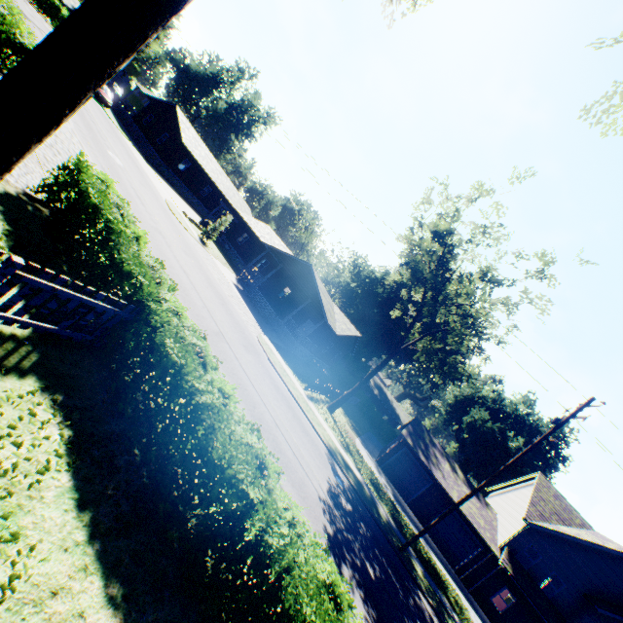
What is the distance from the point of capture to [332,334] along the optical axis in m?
33.1

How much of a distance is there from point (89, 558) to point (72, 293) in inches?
152

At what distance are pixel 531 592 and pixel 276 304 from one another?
31852 mm

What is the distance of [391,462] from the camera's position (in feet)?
91.9

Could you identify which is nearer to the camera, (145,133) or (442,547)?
(442,547)

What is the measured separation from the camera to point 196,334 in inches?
270

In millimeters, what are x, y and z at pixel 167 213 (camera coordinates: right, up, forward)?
(-10954, 7464, 23766)

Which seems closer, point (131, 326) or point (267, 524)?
point (267, 524)

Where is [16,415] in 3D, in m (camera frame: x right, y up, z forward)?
(-4.06, -1.43, 4.29)

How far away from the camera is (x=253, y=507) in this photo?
16.6ft

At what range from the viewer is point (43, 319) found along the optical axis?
5883 mm

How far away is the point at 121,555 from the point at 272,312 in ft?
85.8

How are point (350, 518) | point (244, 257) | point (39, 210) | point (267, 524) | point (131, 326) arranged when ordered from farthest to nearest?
point (244, 257) > point (350, 518) > point (39, 210) > point (131, 326) > point (267, 524)

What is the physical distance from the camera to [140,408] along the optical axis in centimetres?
575

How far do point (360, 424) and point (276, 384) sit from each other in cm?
2392

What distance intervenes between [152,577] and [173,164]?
44.0 m

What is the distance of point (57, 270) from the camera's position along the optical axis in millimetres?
7309

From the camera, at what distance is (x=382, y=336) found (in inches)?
2099

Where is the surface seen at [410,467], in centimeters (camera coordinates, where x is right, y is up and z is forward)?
(873, -1381, 2753)

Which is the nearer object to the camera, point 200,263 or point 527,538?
point 200,263

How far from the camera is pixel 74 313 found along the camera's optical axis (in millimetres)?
5625

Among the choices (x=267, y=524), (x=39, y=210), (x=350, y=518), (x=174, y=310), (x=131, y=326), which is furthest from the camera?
(x=350, y=518)

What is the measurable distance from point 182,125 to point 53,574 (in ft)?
149
